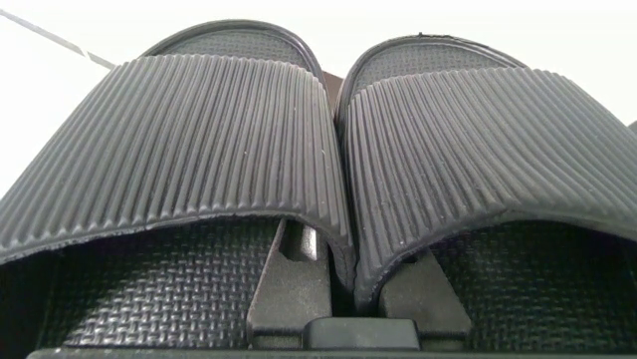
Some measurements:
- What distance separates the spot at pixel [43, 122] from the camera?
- 1.35 meters
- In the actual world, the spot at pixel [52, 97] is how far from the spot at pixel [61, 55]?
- 0.22 meters
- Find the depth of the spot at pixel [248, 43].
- 0.14 meters
